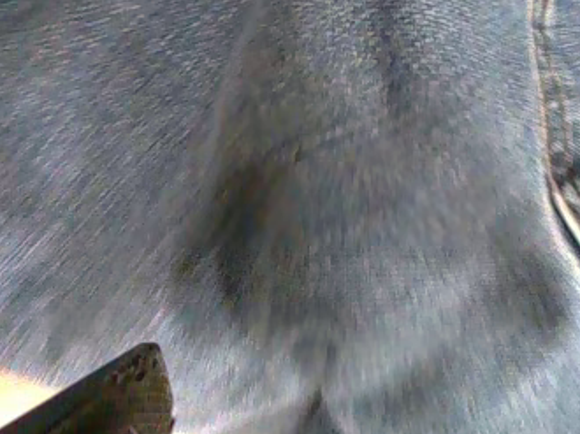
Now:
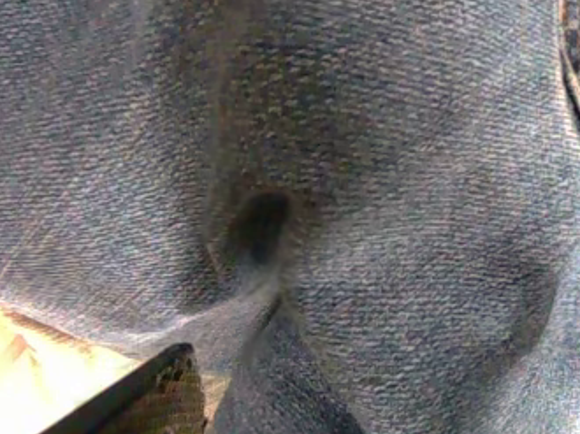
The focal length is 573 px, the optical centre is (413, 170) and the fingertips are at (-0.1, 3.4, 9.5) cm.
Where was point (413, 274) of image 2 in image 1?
[434, 380]
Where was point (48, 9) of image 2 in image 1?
[131, 173]
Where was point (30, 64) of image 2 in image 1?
[118, 216]
